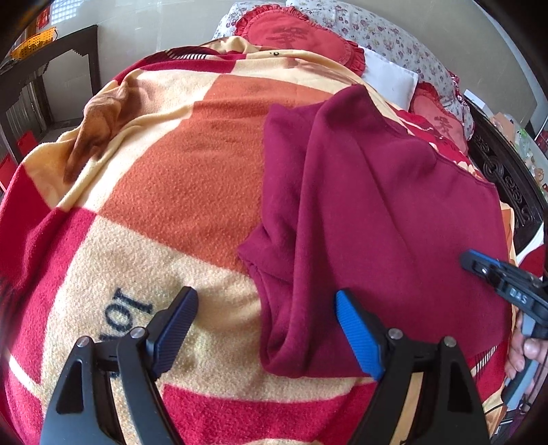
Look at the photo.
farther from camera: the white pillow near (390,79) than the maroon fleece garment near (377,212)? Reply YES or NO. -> YES
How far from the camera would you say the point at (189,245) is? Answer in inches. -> 4.8 inches
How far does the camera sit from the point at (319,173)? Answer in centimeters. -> 13.5 centimeters
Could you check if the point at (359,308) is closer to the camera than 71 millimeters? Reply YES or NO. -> NO
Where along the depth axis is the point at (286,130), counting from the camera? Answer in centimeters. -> 15.6 centimeters
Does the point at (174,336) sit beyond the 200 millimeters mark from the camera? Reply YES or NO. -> NO
